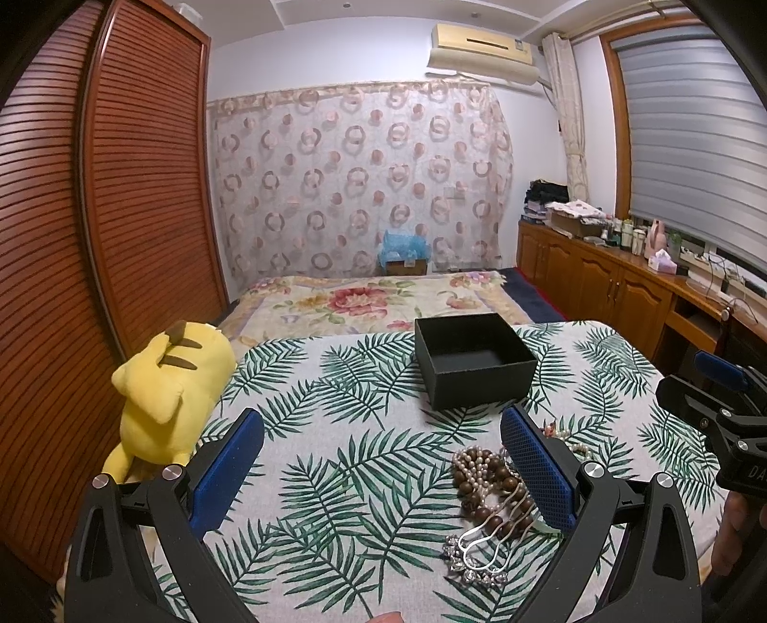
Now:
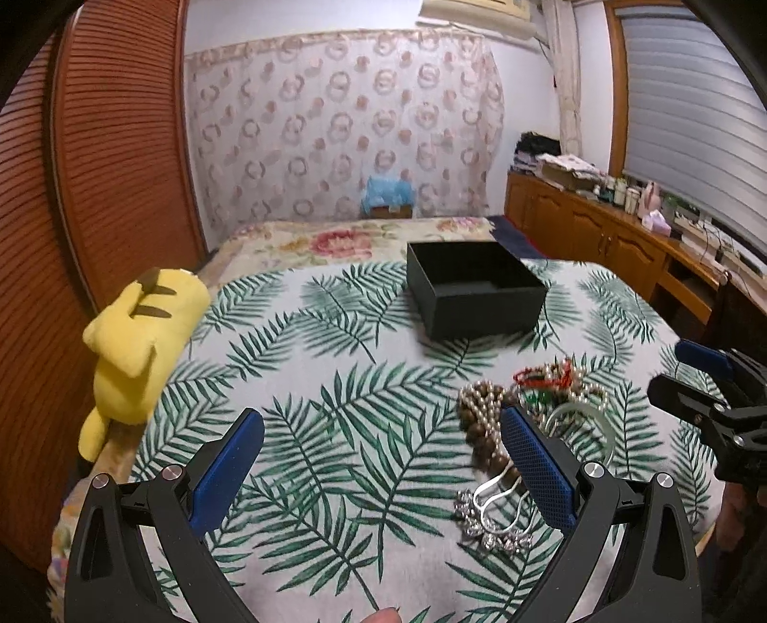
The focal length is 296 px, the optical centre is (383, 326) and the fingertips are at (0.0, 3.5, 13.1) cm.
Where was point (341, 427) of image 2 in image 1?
[353, 482]
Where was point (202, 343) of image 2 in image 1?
[232, 403]
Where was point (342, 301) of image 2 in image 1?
[357, 371]
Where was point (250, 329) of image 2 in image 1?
[275, 394]
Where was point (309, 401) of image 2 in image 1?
[327, 461]
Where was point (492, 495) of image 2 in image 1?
[475, 539]
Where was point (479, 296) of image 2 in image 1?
[473, 372]
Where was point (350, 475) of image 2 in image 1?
[360, 521]
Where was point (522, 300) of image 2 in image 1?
[513, 373]
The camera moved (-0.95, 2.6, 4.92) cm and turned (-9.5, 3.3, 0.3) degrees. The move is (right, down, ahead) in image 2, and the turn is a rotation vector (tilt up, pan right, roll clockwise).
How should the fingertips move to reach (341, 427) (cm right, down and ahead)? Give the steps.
In image 1: (353, 482)
Lens distortion: too large to triangulate
Depth by eye ≈ 21.8 cm
Right of the camera ≈ -3.3 cm
Down from the camera ≈ 7.8 cm
From the fingertips = (right, down, depth) - fingertips = (-3.3, 7.8, 21.8) - (0.0, 3.5, 13.1) = (-3.3, 4.3, 8.7) cm
Between the fingers? no
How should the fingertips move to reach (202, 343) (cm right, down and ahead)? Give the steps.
In image 1: (232, 403)
Lens distortion: too large to triangulate
Depth by eye ≈ 29.6 cm
Right of the camera ≈ -20.9 cm
Down from the camera ≈ 2.0 cm
From the fingertips = (right, down, depth) - fingertips = (-20.9, 2.0, 29.6) - (0.0, 3.5, 13.1) = (-20.9, -1.5, 16.5) cm
Between the fingers? no
